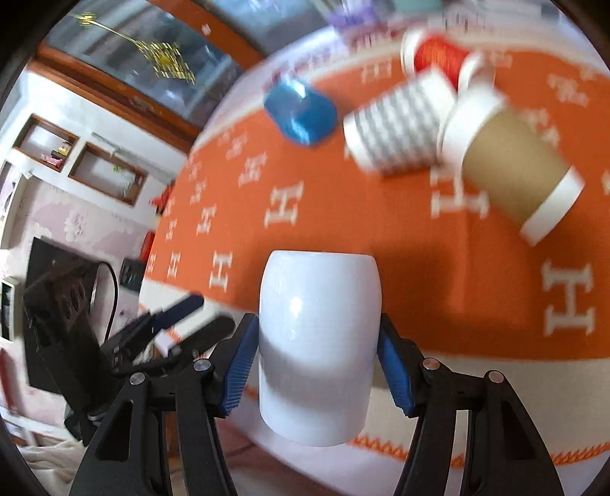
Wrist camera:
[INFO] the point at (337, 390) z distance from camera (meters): 0.093
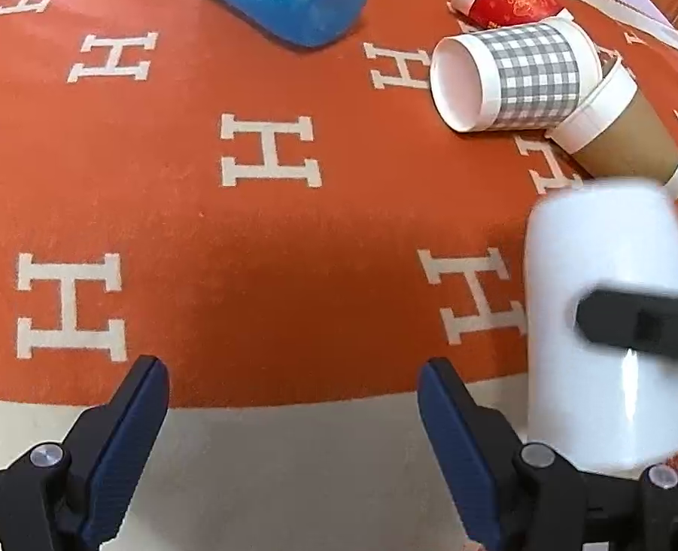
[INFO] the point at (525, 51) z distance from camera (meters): 0.213
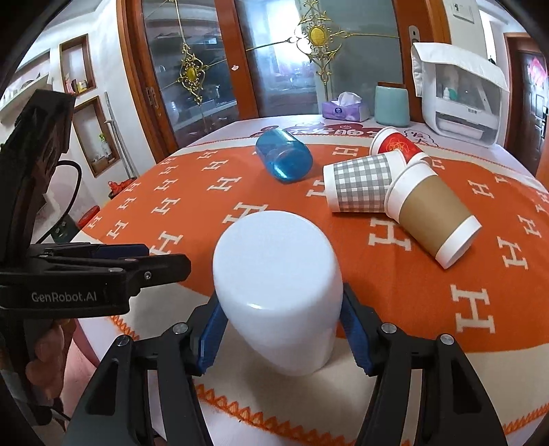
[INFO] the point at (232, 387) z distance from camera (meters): 0.116
